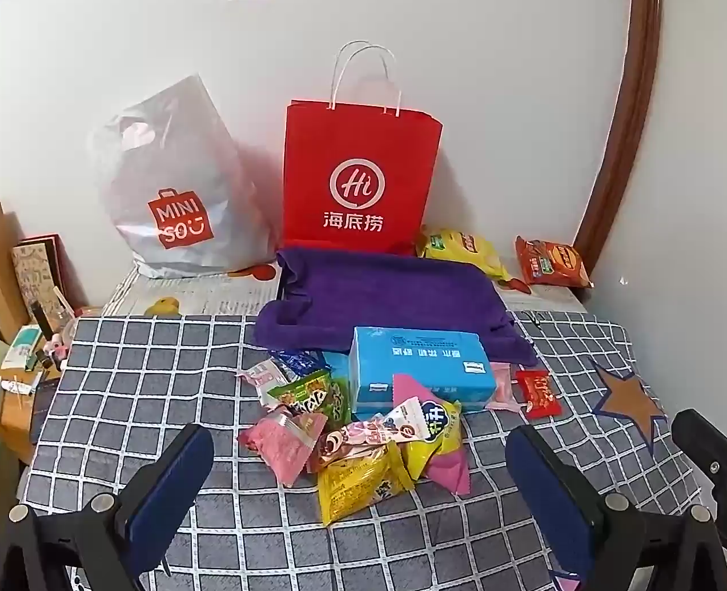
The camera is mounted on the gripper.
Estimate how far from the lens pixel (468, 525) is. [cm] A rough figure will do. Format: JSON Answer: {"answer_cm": 27}
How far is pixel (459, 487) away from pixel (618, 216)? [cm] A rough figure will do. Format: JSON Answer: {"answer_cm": 72}
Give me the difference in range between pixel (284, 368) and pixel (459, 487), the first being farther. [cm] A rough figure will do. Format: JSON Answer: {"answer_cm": 9}
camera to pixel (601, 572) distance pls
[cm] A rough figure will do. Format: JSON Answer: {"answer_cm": 4}
